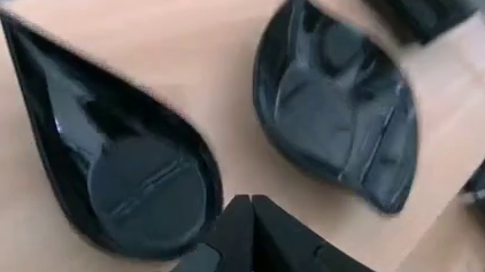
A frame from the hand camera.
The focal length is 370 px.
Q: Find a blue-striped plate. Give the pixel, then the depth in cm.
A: This image doesn't seem to have a blue-striped plate in it.
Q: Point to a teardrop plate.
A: <107, 158>
